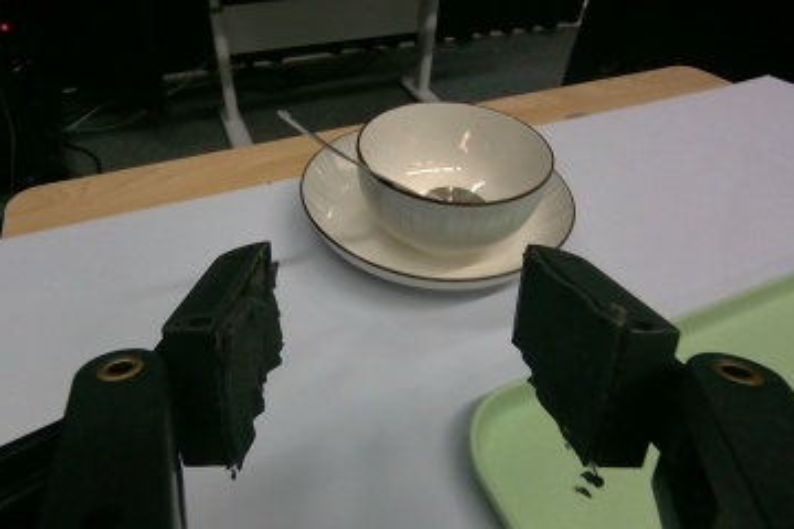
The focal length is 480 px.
Is the width of the bowl at pixel (455, 150) shorter than 25cm?

yes

Looking through the camera, how would the bowl at pixel (455, 150) have to move, left/right, up/down and forward/back, to end up at the matching saucer at pixel (358, 239)? Round it.

left by 7cm, down by 6cm, back by 1cm

